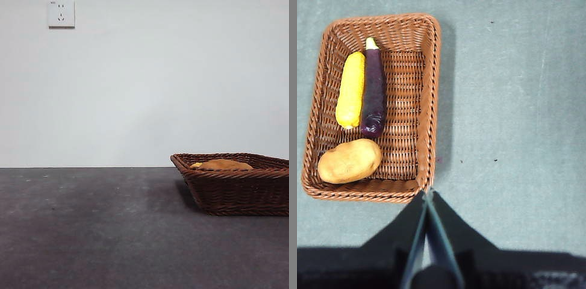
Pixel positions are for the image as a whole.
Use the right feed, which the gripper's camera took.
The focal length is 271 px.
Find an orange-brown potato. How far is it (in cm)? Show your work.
Position in the image: (349, 161)
Endpoints: (318, 170), (381, 154)
Size in the image = sqrt((381 - 318)**2 + (170 - 154)**2) = 65 px
Physical size ~ 9.1 cm
Distance from the camera = focal length * physical size / size in the image = 271 * 9.1 / 65 = 37.9 cm
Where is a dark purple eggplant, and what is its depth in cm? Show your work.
Position in the image: (372, 90)
Endpoints: (371, 138), (377, 49)
Size in the image = sqrt((377 - 371)**2 + (138 - 49)**2) = 89 px
Physical size ~ 14.8 cm
Distance from the camera = focal length * physical size / size in the image = 271 * 14.8 / 89 = 45.1 cm
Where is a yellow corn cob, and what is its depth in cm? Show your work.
Position in the image: (350, 90)
Endpoints: (339, 88), (363, 92)
Size in the image = sqrt((363 - 339)**2 + (92 - 88)**2) = 24 px
Physical size ~ 3.8 cm
Distance from the camera = focal length * physical size / size in the image = 271 * 3.8 / 24 = 42.9 cm
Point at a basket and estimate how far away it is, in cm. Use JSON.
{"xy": [429, 90], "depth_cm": 40.5}
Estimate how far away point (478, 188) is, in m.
0.42
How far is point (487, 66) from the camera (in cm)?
46.5
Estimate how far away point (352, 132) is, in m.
0.45
